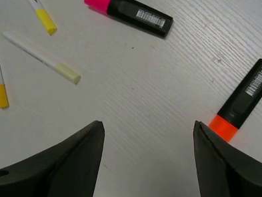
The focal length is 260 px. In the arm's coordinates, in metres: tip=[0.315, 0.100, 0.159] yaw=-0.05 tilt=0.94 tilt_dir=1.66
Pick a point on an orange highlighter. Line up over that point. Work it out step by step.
Orange highlighter: pixel (246, 98)
Where the gripper would land: (178, 119)
Gap right in the picture ≈ 0.071 m
Gap up in the picture ≈ 0.023 m
Picture right, in the arm's axes = (cos(yaw), sin(yaw)) = (cos(-0.05), sin(-0.05)) = (0.999, -0.050)
Picture up, in the arm's axes = (-sin(yaw), cos(yaw)) = (0.050, 0.999)
Move = gap right × picture right + gap up × picture up = 0.071 × (0.999, -0.050) + 0.023 × (0.050, 0.999) = (0.072, 0.019) m
Goal = tip + move = (0.315, 0.100) + (0.072, 0.019) = (0.387, 0.119) m
Distance to move = √(0.072² + 0.019²) = 0.074 m
Lined up already (within 0.02 m)? 0.074 ≥ 0.02, so no
